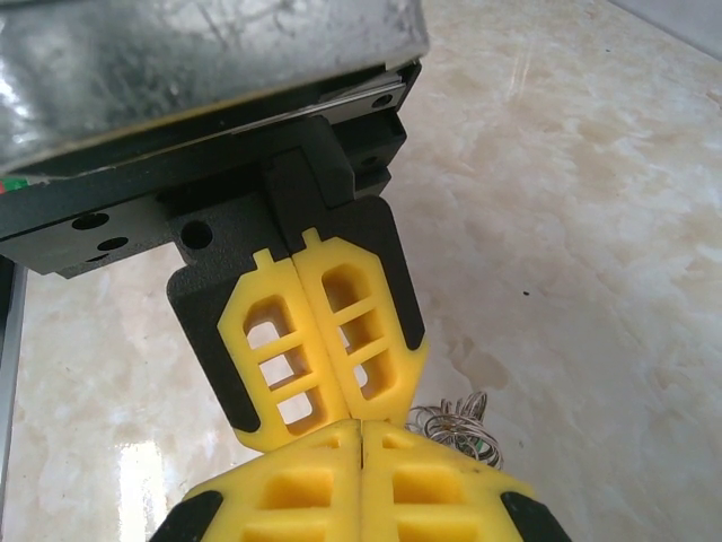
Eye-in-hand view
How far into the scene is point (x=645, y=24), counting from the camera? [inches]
The camera sees point (x=645, y=24) at a depth of 21.2 inches.
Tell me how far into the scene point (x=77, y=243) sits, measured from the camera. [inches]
Point (x=77, y=243) sits 3.7 inches from the camera.
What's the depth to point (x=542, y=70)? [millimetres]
Point (x=542, y=70) sits 483 millimetres from the camera.
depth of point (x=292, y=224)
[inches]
Relative to the camera, point (x=292, y=224) sits at a depth of 3.9 inches.
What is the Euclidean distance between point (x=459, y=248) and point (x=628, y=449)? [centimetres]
A straight line from point (x=459, y=248) to point (x=628, y=449) would be 16.6 centimetres long.
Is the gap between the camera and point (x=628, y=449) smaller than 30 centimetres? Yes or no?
yes
